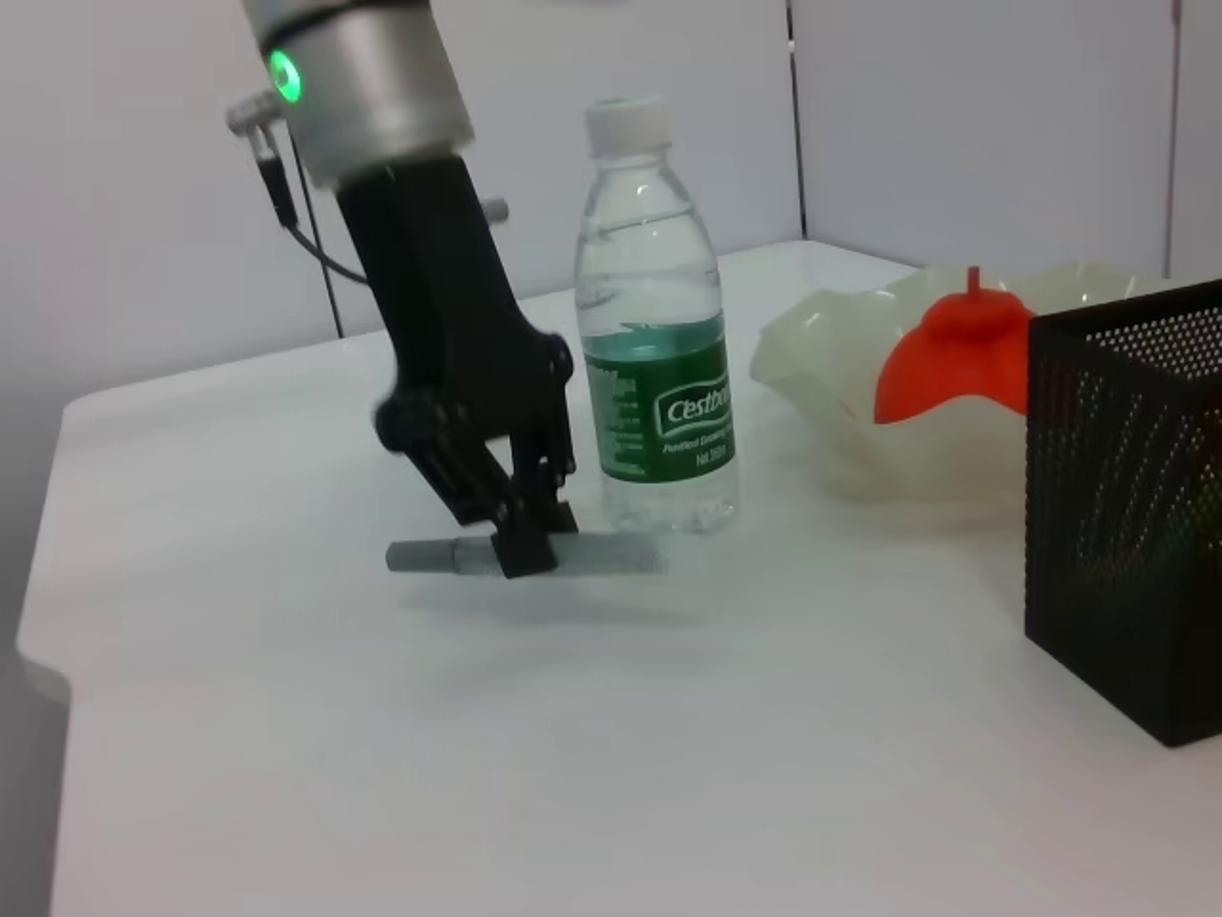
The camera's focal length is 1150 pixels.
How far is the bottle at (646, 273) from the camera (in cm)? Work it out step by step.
True size ≈ 17.3 cm
Endpoints: (630, 100), (671, 530)
Size in pixels = √((671 - 630)² + (530 - 100)²) = 432 px
Depth = focal length · true size / size in pixels = 1150 · 17.3 / 432 = 46.1 cm
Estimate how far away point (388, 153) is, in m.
0.358
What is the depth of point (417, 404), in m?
0.380
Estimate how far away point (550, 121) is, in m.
0.894
